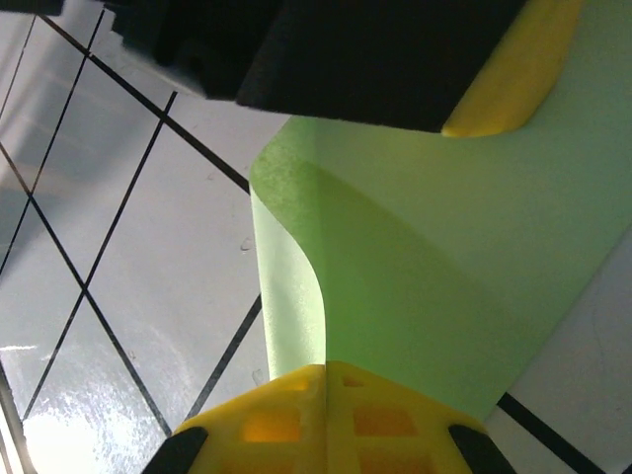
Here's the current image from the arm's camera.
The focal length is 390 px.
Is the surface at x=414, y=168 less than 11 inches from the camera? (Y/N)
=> Y
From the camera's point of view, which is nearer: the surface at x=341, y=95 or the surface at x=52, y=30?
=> the surface at x=341, y=95
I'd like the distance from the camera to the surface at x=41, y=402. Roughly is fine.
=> ~9 inches
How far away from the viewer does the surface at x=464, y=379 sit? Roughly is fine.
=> ~4 inches
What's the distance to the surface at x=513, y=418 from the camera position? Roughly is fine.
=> ~4 inches
